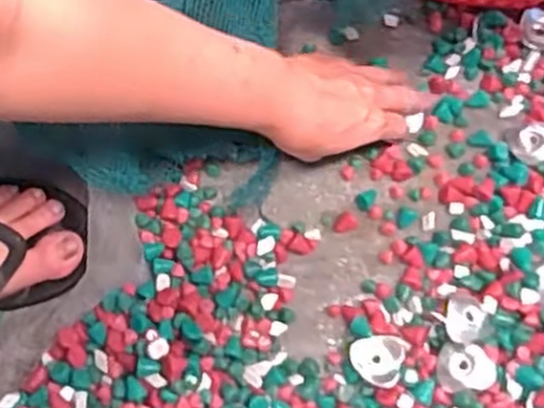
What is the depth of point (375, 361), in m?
0.52
